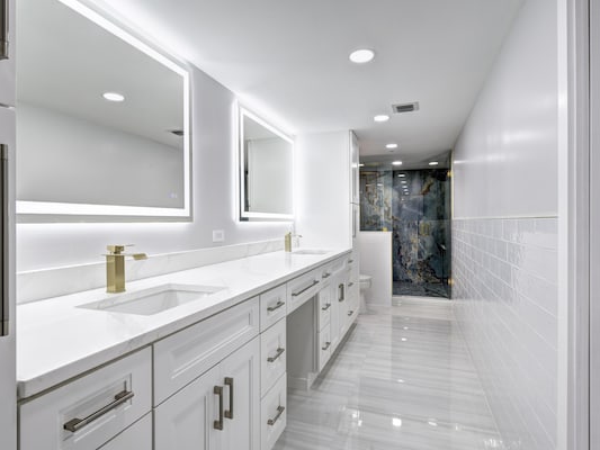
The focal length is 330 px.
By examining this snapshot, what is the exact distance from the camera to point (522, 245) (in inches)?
57.7

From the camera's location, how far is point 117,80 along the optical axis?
1.55 metres

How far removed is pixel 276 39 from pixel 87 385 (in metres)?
1.74

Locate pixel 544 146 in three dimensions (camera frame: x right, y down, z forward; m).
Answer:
(0.91, -0.29, 1.22)

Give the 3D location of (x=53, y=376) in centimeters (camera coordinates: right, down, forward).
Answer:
(-45, 28, 62)

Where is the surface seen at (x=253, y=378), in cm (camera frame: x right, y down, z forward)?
(-19, 63, 138)

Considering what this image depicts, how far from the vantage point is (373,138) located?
3.93 meters

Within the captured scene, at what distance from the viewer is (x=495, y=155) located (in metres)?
1.97

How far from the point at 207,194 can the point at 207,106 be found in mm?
585

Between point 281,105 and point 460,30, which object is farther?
point 281,105

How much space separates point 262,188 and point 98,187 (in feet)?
5.34

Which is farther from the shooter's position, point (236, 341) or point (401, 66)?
point (401, 66)

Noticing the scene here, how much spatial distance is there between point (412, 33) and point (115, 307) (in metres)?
1.88

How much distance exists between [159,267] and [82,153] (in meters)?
0.64

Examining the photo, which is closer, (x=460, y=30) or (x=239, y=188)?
(x=460, y=30)

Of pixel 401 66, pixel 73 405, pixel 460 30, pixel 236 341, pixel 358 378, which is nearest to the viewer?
pixel 73 405

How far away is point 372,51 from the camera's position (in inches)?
74.3

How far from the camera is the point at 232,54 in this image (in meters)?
1.93

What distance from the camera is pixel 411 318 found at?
4004mm

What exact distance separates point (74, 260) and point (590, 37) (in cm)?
195

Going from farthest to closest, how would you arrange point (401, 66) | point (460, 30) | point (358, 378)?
1. point (358, 378)
2. point (401, 66)
3. point (460, 30)

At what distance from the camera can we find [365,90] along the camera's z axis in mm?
2465

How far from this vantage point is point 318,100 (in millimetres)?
2670
